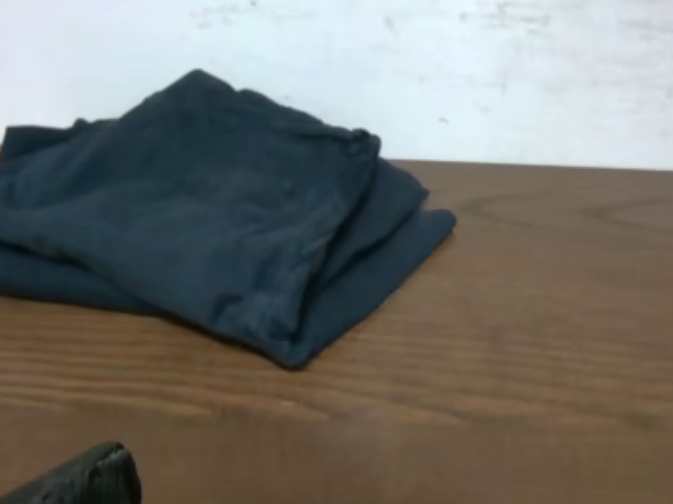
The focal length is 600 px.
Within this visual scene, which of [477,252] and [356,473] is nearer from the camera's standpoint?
[356,473]

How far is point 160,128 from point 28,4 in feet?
0.671

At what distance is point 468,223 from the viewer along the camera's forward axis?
0.494 metres

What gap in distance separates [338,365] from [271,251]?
77 mm

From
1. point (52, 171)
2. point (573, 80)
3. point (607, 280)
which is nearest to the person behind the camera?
point (607, 280)

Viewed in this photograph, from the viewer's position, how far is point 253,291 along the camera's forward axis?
1.112ft

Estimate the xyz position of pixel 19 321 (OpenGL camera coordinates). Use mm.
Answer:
(-195, -44, -405)

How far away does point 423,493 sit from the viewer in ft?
0.912

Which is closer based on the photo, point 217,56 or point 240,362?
point 240,362

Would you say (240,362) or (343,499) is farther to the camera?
(240,362)

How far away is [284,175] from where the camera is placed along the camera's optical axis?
1.518 ft

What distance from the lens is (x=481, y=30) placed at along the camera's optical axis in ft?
1.752

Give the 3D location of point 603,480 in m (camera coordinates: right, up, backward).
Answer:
(0.129, -0.111, -0.275)

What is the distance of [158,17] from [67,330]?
31.4 centimetres

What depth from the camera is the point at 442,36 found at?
54.2cm

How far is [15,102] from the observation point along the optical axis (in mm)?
633

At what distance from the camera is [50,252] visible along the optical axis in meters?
0.394

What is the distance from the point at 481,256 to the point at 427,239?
0.142 feet

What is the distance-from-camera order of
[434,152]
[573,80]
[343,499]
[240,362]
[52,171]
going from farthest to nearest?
[434,152] → [573,80] → [52,171] → [240,362] → [343,499]

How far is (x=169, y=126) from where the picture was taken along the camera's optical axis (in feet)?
1.633

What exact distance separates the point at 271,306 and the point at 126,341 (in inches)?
4.19

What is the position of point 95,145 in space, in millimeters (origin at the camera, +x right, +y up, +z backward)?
(-173, 78, -469)

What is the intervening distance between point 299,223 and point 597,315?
206 millimetres
